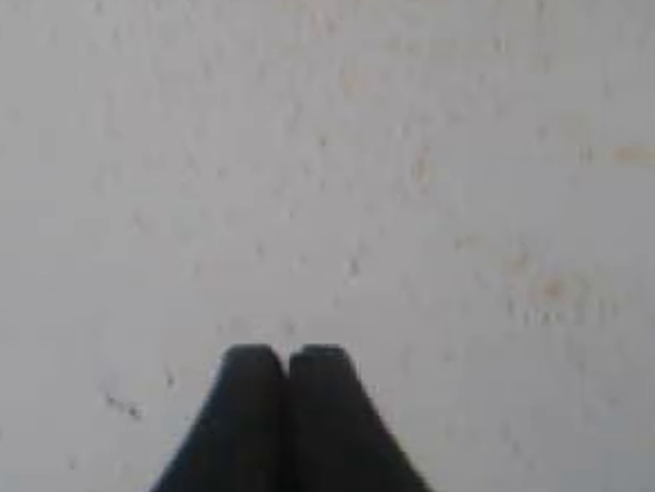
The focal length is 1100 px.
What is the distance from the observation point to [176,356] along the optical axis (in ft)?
1.182

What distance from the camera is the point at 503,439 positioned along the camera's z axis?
0.341 meters

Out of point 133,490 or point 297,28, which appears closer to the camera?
point 133,490

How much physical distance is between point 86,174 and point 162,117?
1.88 inches

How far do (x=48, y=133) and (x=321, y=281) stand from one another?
144 mm

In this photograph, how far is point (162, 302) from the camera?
1.243 feet

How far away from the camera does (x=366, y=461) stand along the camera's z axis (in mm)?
93

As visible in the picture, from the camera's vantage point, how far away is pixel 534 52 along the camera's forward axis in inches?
19.86

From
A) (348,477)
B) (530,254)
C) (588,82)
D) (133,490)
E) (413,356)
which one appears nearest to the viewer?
(348,477)

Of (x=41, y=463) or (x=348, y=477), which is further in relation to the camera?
(x=41, y=463)

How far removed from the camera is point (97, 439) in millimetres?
334

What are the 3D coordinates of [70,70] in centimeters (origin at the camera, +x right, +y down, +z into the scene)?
(-11.7, -7.9, 49.2)

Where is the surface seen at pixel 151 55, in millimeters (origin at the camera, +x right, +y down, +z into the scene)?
(-82, -88, 503)

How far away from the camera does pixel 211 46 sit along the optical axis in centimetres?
50.9

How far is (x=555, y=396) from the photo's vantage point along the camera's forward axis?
0.354m

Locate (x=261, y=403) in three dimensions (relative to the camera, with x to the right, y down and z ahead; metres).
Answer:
(-0.006, 0.014, 0.102)

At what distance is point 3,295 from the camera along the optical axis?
1.243ft

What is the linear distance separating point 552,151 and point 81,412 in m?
0.218

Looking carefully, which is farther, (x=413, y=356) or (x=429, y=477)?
(x=413, y=356)

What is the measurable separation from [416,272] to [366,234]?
0.086ft

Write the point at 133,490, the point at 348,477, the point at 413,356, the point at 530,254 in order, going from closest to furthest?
the point at 348,477
the point at 133,490
the point at 413,356
the point at 530,254

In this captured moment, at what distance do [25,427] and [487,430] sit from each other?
0.139 meters

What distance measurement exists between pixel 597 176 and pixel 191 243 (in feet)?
0.530
